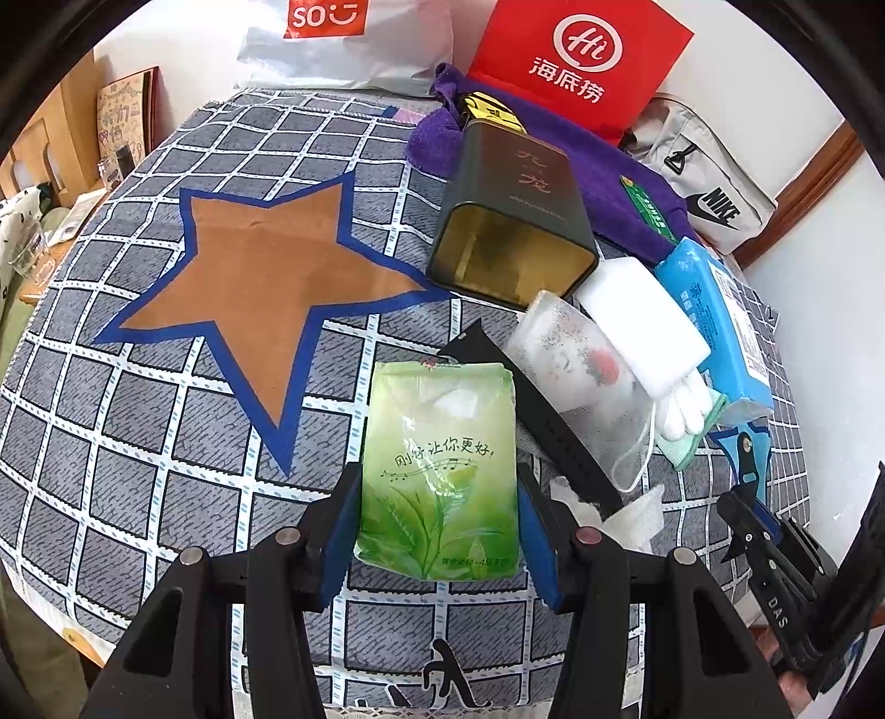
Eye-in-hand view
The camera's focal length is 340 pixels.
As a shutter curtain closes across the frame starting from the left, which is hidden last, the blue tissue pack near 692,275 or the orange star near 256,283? the blue tissue pack
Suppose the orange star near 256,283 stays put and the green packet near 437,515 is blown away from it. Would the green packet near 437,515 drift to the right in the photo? yes
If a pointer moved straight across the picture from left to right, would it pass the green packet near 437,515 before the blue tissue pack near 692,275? yes
